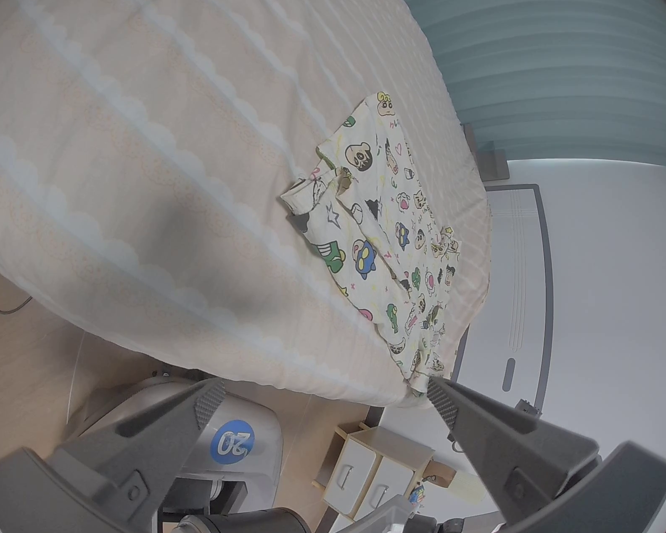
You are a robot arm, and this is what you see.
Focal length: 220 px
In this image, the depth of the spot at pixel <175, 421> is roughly 52 mm.
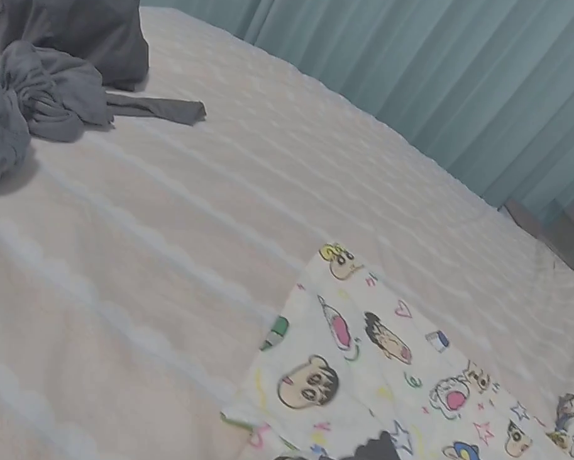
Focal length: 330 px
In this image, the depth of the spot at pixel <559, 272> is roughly 763 mm.
